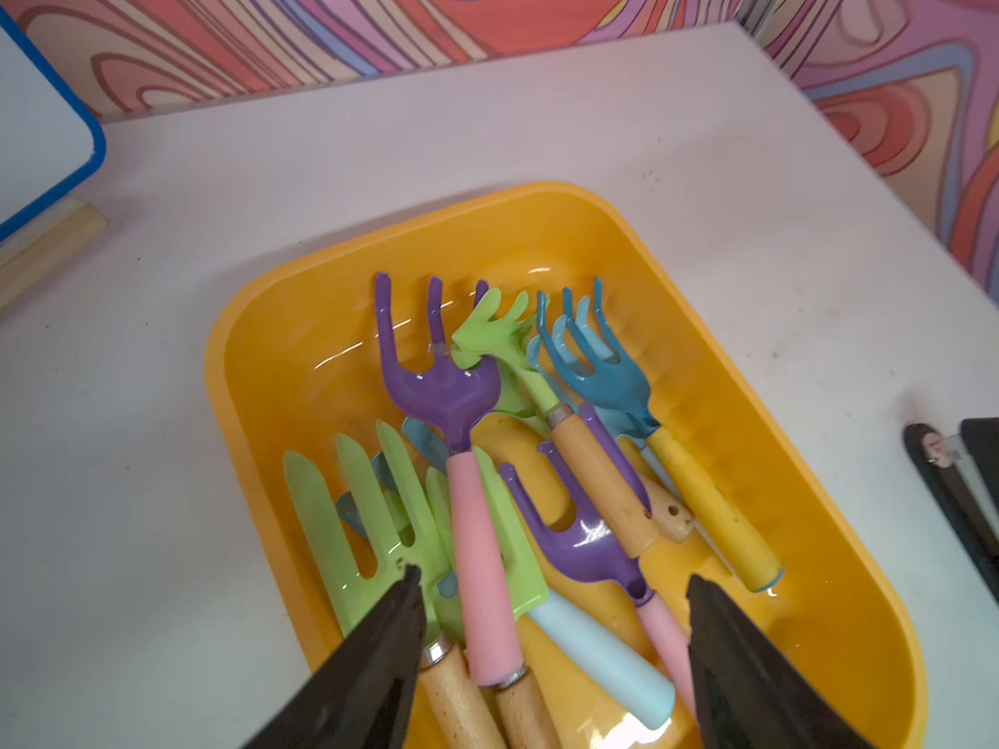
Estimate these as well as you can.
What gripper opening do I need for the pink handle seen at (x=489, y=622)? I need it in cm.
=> 2.3 centimetres
